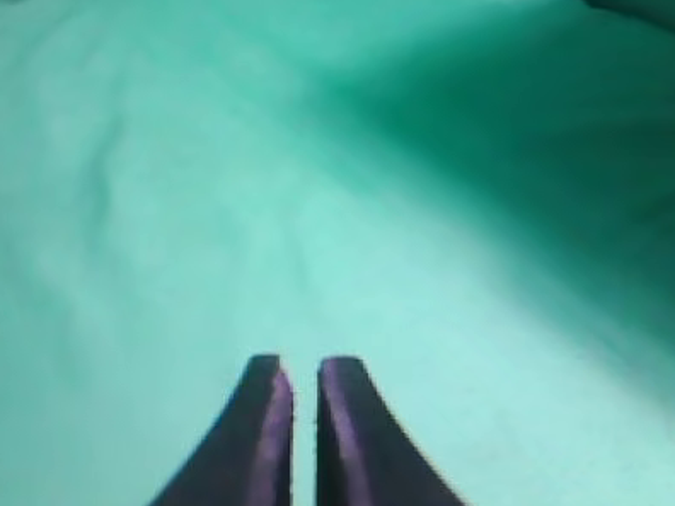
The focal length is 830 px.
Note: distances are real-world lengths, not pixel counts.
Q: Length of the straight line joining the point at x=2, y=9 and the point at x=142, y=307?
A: It's about 487 mm.
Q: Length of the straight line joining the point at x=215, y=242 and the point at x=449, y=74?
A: It's about 286 mm.
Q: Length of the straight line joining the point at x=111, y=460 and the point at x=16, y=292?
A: It's about 151 mm.
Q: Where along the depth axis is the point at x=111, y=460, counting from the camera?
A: Estimated at 436 mm.
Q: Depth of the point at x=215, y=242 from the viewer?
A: I'd say 562 mm.
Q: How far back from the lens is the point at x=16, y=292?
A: The point at x=16, y=292 sits about 529 mm away.
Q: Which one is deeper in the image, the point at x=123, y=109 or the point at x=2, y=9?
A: The point at x=2, y=9 is more distant.
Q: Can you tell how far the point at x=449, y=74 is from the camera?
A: Roughly 726 mm from the viewpoint.
